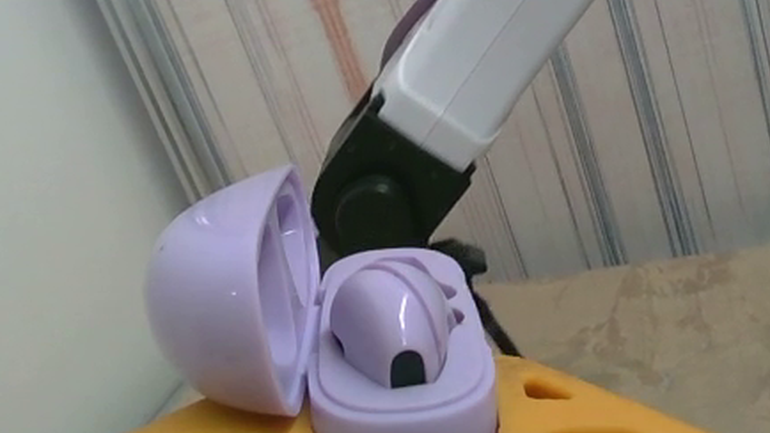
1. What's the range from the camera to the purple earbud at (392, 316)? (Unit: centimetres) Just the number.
7.2
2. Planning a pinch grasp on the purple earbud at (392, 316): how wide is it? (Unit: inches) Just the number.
0.5
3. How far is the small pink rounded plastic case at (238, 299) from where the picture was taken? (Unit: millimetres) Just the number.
67
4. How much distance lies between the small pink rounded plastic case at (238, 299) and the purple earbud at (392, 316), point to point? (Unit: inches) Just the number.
0.6
